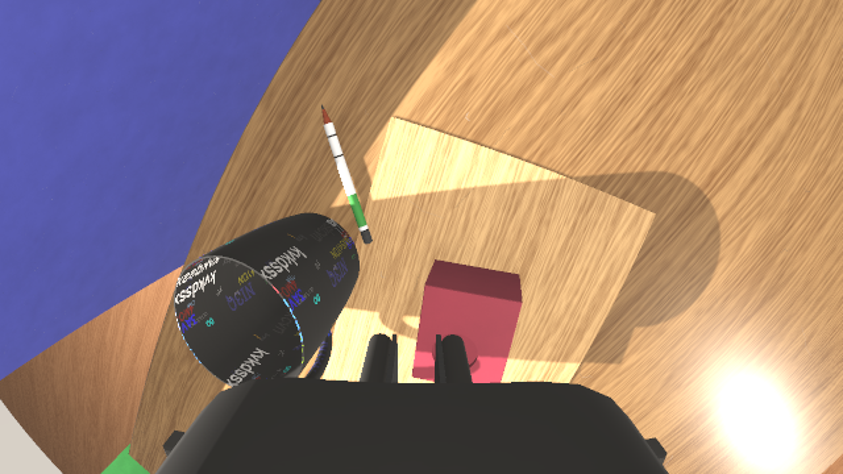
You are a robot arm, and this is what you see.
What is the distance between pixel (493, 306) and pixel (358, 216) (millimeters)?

120 mm

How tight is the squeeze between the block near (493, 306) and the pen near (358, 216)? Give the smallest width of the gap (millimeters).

50 mm

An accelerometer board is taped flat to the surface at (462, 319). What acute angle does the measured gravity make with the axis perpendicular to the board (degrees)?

0 deg

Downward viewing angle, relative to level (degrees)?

70 deg

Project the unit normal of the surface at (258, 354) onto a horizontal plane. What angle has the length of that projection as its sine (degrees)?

89 deg

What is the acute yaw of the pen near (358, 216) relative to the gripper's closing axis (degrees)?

71 deg

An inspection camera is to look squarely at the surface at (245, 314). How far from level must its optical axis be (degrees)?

3 deg

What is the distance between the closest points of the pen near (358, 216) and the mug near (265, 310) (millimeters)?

9 mm

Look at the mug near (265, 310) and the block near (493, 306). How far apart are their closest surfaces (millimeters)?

54 mm

